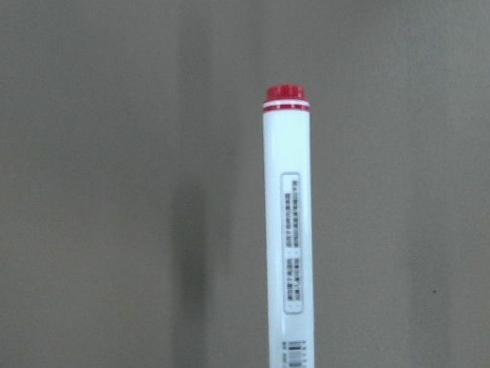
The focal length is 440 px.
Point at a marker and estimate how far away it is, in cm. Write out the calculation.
Location: (286, 105)
Edges: (267, 242), (312, 241)
Apparent size = sqrt((312 - 267)**2 + (242 - 241)**2) = 45 px
Actual size ~ 1.4 cm
Distance = focal length * actual size / apparent size = 440 * 1.4 / 45 = 13.7 cm
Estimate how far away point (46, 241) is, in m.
0.218
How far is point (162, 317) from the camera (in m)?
0.220
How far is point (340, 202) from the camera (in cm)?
22.8
